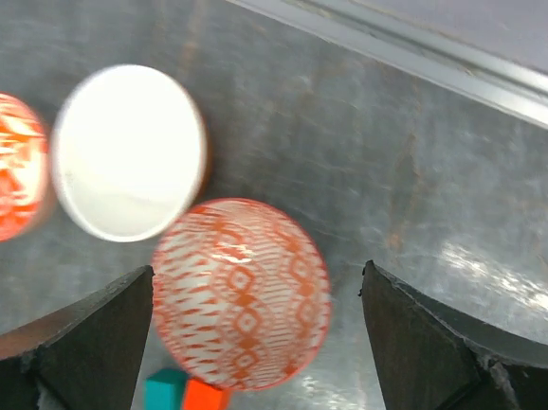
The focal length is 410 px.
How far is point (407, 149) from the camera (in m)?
0.266
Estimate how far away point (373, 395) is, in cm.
27.6
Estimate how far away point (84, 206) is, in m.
0.287
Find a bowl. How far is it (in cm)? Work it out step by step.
Position in the image: (239, 281)
Endpoints: (241, 199), (241, 390)
Size in the image = 390 - 199 = 191 px
Physical size ≈ 11.4 cm
Distance = focal length * physical size / size in the image = 410 * 11.4 / 191 = 24.5 cm
